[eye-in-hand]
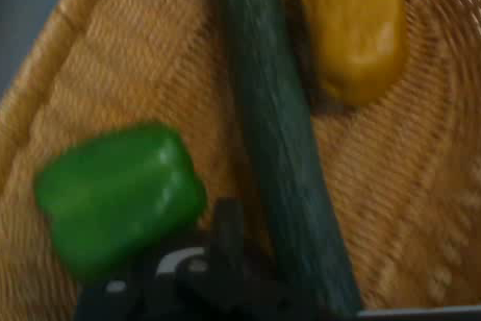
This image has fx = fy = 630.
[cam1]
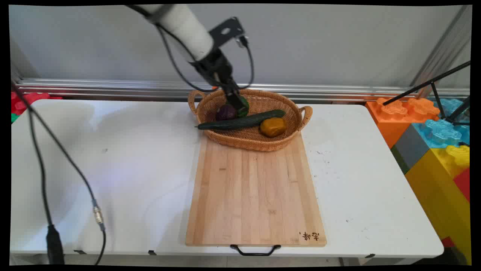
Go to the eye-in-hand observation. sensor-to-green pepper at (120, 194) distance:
12.1 in
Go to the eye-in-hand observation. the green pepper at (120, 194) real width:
3.0 in
